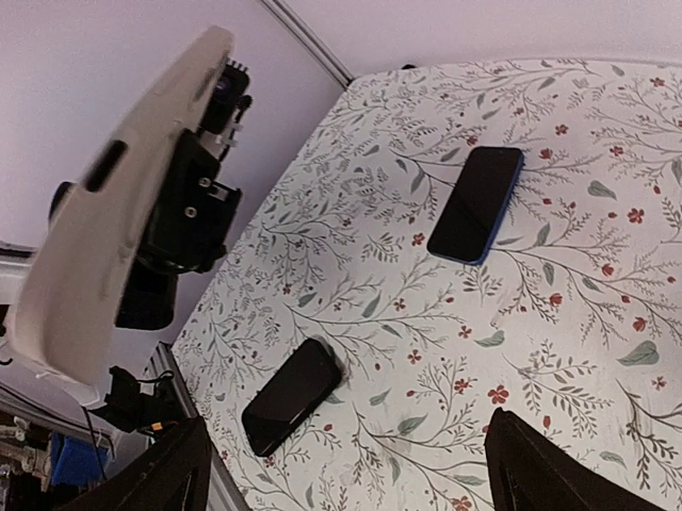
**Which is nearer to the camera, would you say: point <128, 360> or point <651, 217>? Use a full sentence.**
Comparing how far point <128, 360> and point <651, 217> are from the camera, the nearer is point <651, 217>.

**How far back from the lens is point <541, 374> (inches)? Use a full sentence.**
The camera is separated from point <541, 374> by 9.8 inches.

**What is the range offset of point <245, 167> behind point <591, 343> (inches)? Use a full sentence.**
How much farther point <245, 167> is than point <591, 343> from the camera: 19.7 inches.

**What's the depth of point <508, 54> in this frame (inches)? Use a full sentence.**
From where the picture was taken, point <508, 54> is about 18.4 inches away.

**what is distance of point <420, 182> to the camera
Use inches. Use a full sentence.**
The distance between the lens and point <420, 182> is 17.6 inches.

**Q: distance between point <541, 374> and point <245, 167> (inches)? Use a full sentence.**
A straight line from point <541, 374> to point <245, 167> would be 26.2 inches long.

